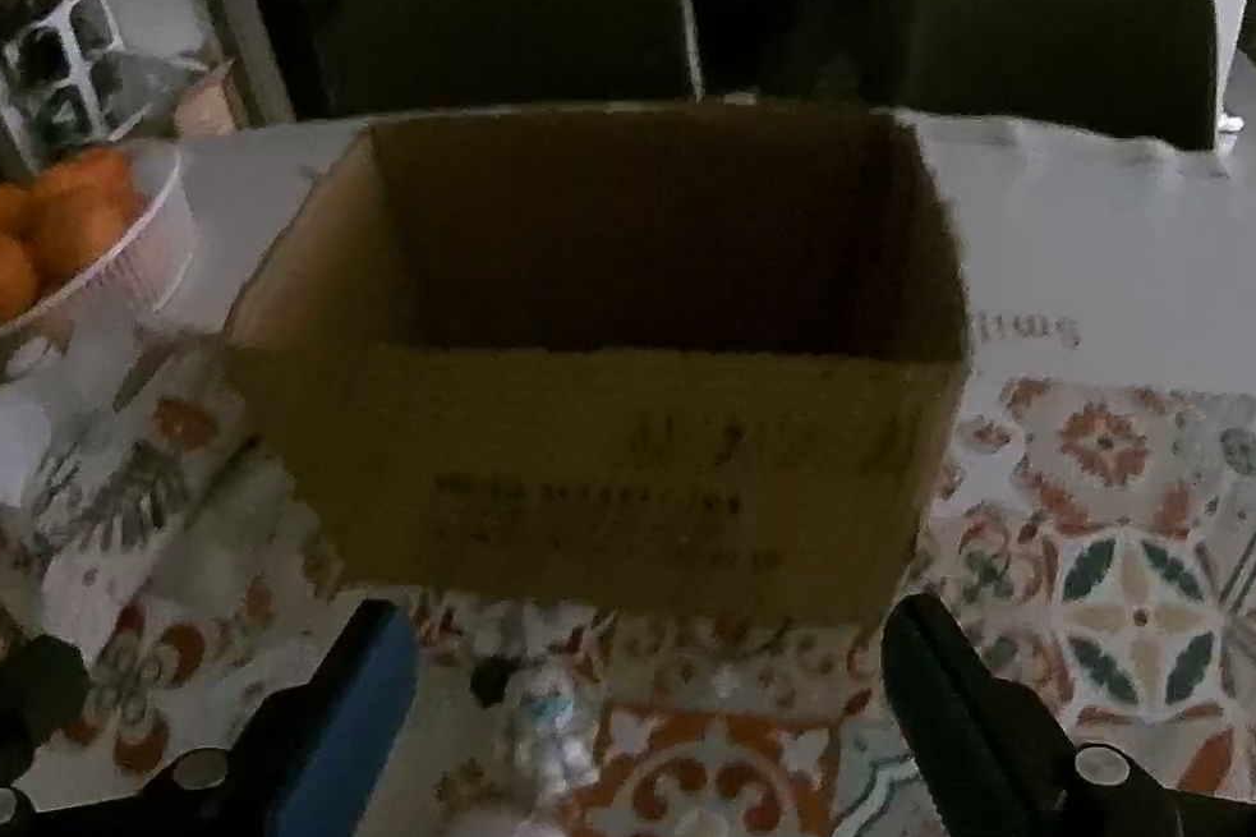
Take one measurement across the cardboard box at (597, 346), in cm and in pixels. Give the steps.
Physical span ≈ 19.7 cm
Edges: (574, 600), (619, 110)
Apparent span = √((619 − 574)² + (600 − 110)²) = 492 px
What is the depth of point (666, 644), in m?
0.31
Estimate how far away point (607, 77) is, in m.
0.66
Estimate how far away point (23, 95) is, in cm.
137.5
